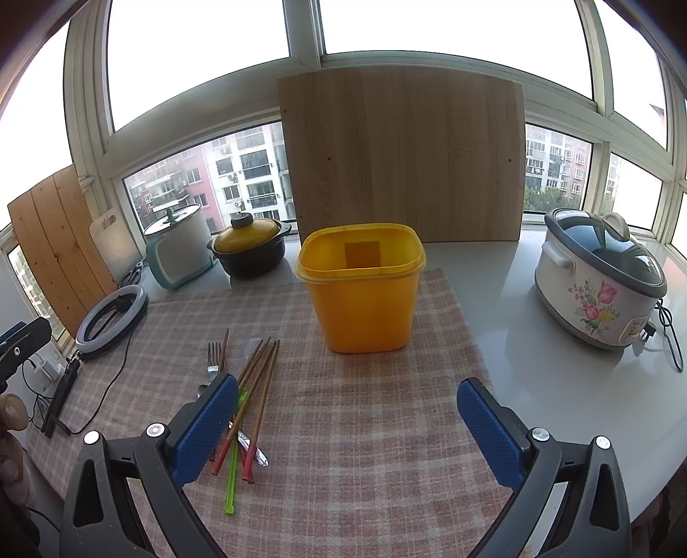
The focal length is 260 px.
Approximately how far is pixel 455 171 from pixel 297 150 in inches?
13.40

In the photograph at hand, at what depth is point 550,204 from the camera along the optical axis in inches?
24.68

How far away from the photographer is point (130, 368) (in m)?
0.36

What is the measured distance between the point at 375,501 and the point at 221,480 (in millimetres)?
173

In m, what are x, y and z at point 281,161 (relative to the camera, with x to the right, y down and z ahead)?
(-0.166, -0.354, 0.605)

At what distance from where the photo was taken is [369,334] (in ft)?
1.07

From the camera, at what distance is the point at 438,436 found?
0.25m

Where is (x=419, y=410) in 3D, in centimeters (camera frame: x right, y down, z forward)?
(8.5, 13.0, 27.7)

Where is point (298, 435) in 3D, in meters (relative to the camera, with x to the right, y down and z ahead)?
(-0.055, 0.157, 0.270)

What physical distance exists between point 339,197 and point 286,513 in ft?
1.81

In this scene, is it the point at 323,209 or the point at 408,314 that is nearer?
the point at 408,314

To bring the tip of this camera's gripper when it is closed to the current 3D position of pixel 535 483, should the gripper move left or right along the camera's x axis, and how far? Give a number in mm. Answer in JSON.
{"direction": "right", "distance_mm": 49}

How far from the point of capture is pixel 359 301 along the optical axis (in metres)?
0.28

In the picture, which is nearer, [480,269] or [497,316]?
[497,316]

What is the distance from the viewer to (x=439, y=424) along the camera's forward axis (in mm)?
259

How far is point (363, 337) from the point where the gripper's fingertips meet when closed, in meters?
0.20

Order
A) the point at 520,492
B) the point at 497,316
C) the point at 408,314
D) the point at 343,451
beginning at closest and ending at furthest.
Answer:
the point at 520,492 < the point at 343,451 < the point at 408,314 < the point at 497,316

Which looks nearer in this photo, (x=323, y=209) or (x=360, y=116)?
(x=360, y=116)

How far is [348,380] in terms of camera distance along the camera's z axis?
1.067 ft

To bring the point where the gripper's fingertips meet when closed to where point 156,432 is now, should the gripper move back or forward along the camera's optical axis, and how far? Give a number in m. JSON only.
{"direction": "back", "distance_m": 0.069}

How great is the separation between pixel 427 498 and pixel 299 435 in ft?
0.52

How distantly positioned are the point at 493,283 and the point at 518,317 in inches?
3.85

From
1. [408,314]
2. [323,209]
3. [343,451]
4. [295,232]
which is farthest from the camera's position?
[295,232]

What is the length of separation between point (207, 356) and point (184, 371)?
48 millimetres

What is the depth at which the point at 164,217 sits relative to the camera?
56.4 centimetres

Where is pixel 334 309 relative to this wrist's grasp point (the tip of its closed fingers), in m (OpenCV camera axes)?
(-0.014, -0.024, 0.170)

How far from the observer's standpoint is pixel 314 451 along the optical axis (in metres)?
0.25
